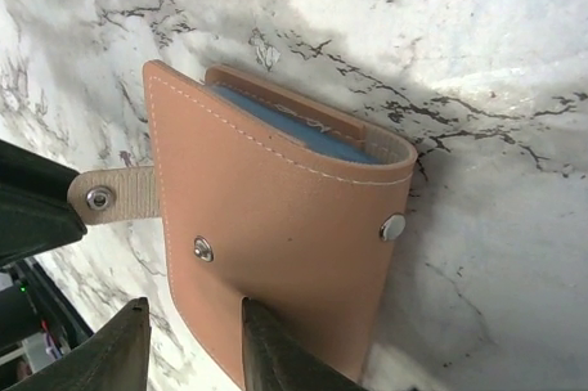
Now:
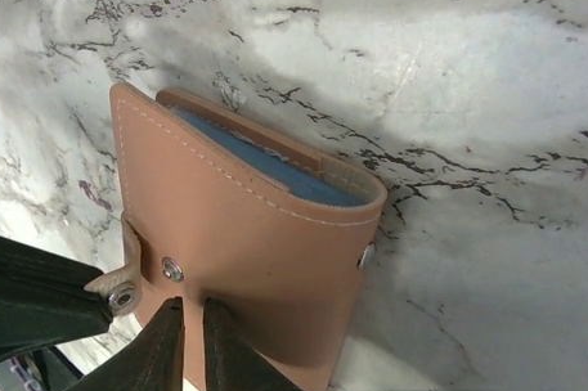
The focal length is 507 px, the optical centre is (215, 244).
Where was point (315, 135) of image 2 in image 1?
[344, 90]
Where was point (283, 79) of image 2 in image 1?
[315, 32]
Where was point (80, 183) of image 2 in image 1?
[121, 153]
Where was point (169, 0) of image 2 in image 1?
out of view
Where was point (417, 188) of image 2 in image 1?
[441, 140]
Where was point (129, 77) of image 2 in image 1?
[171, 42]
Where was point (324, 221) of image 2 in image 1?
[342, 165]
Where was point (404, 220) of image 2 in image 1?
[426, 176]
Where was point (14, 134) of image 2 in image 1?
[65, 106]
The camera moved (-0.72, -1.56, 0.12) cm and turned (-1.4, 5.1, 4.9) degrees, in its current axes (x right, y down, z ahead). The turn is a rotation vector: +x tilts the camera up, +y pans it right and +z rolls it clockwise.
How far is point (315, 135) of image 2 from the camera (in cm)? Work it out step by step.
Same point in image 1: (344, 90)
Lens distortion: small
Corrected for the turn = (344, 90) rotated by (1.4, -5.1, -4.9) degrees = (284, 71)
Shift in y = 71 − 135 = -64 px
Pixels from centre = 71 − 244 = -173 px
Depth = (focal length × move down − pixels from centre × move ahead) ÷ shift = (507 × (-1.56) − (-173) × 0.12) ÷ (-64) = (-790.92 − (-20.76)) ÷ (-64) = -770.16 ÷ (-64) = 12.0 cm
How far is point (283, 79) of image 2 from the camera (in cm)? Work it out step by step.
Same point in image 1: (315, 32)
Lens distortion: small
Corrected for the turn = (315, 32) rotated by (1.4, -5.1, -4.9) degrees = (251, 14)
Shift in y = 14 − 79 = -65 px
Pixels from centre = 14 − 244 = -230 px
Depth = (focal length × move down − pixels from centre × move ahead) ÷ shift = (507 × (-1.56) − (-230) × 0.12) ÷ (-65) = (-790.92 − (-27.6)) ÷ (-65) = -763.32 ÷ (-65) = 11.7 cm
